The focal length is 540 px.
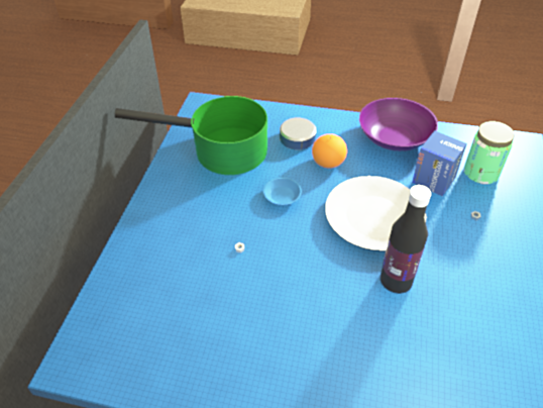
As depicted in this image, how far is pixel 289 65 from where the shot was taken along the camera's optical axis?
279.2cm

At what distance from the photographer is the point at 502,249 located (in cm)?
104.8

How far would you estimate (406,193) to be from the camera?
1.128 metres

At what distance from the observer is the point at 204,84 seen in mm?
2680

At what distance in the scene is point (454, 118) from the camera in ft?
8.125

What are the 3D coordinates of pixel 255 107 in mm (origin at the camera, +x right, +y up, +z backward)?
(-36, 223, -1228)

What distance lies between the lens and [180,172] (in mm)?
1199

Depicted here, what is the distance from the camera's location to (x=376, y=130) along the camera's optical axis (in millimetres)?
1286

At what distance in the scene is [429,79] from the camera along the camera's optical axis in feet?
8.836

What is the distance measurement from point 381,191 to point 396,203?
0.042 meters

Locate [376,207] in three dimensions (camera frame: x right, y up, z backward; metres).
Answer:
(0.218, -0.007, -1.118)

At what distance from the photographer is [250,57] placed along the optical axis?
284.9 centimetres

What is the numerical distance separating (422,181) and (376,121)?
220mm

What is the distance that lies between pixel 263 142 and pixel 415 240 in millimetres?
442

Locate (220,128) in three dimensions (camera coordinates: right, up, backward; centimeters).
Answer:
(-12.4, 18.3, -129.2)

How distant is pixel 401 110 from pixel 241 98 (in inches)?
15.35

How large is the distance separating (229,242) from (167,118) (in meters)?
0.321

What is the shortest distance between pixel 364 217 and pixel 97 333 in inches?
21.91
